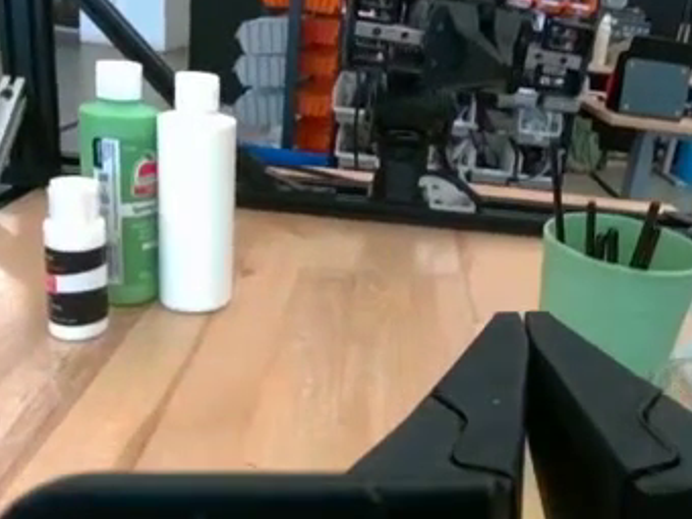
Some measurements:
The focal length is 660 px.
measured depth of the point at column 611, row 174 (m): 3.685
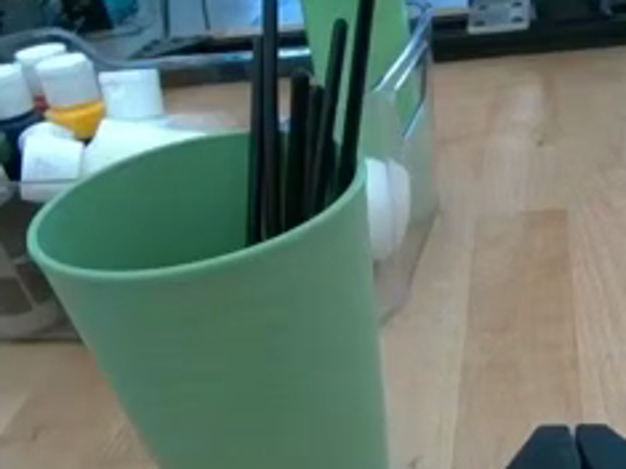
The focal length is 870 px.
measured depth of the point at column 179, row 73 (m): 0.798
